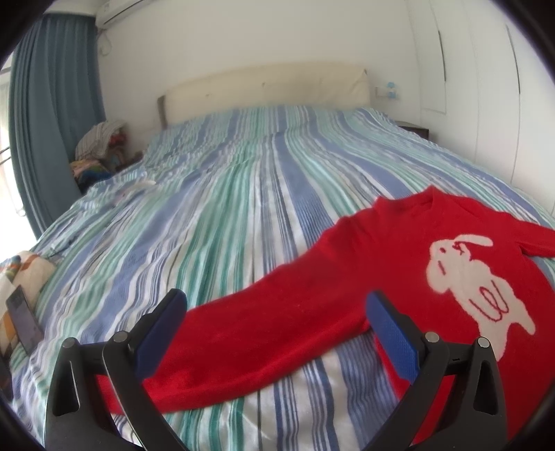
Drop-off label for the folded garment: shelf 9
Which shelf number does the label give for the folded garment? Shelf 9
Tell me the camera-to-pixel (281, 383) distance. 142 mm.
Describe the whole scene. This is a bedroom with a large bed covered in a blue, green and white striped spread, with a pale headboard against a white wall. A red garment with a pale design is spread out on the bed, and dark gripper fingers reach in from the bottom. On the left are a grey-blue curtain, a bright window and some piled fabric.
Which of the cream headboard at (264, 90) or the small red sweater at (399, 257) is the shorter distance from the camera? The small red sweater.
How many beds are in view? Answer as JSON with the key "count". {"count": 1}
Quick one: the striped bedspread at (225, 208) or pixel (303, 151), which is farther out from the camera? Pixel (303, 151).
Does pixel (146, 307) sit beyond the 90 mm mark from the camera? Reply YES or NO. YES.
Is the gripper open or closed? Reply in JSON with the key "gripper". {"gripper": "open"}
